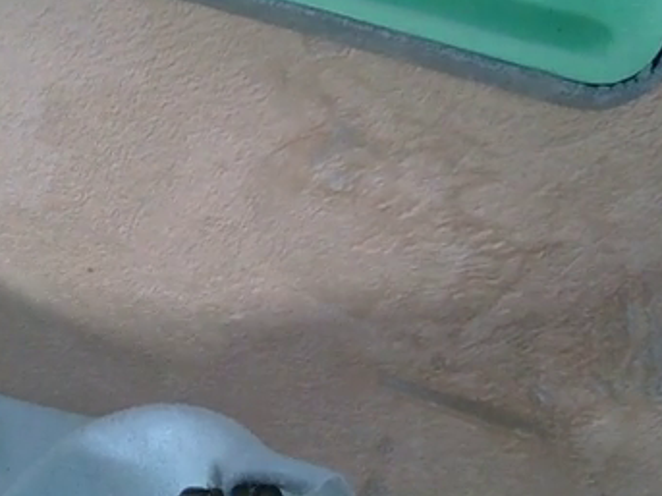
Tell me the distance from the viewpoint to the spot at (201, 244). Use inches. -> Close to 5.1 inches.
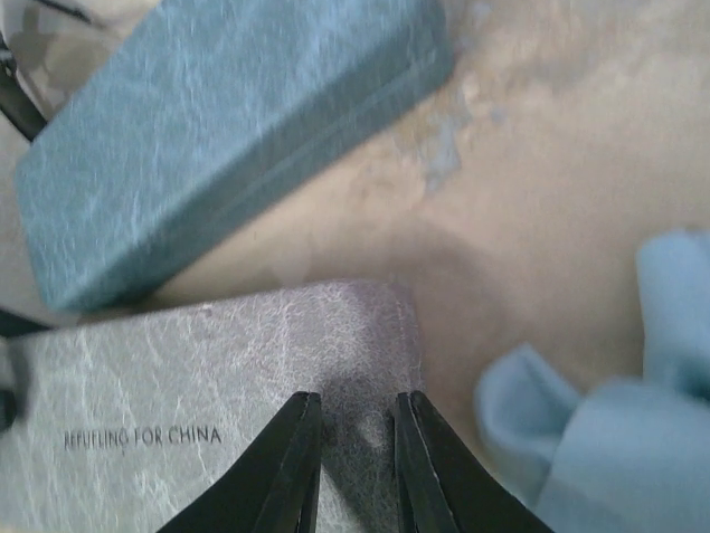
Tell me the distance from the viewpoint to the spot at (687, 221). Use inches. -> Close to 3.8 inches.
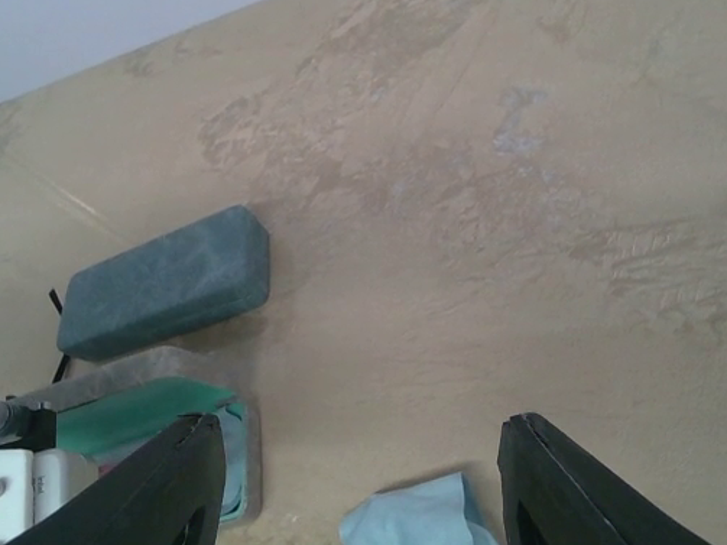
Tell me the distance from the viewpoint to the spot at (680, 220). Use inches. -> Close to 11.2 inches.
